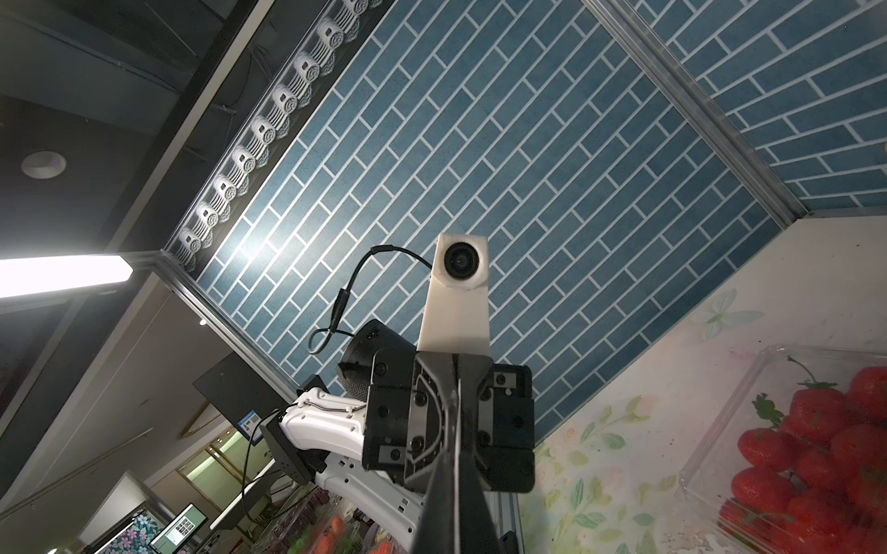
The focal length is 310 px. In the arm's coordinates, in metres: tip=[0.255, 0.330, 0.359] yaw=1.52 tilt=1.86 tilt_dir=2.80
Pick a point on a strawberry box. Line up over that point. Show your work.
Strawberry box: at (816, 455)
Spot straight below the gripper: below the image
Gap right in the image ≈ 0.167 m
Gap up in the image ≈ 0.179 m
Image right, in the arm's axes = (cos(yaw), sin(yaw)) = (cos(1.52), sin(1.52)) = (0.051, 0.999)
Image up, in the arm's axes = (-sin(yaw), cos(yaw)) = (-0.999, 0.051)
Move = gap right * image right + gap up * image up = 0.167 * (0.051, 0.999) + 0.179 * (-0.999, 0.051) = (-0.170, 0.176) m
New position = tip + move = (0.255, 0.330) + (-0.170, 0.176) = (0.085, 0.506) m
Distance to move = sqrt((-0.170)^2 + 0.176^2) = 0.245 m
Lined up before moving (within 0.02 m)? 0.245 >= 0.02, so no
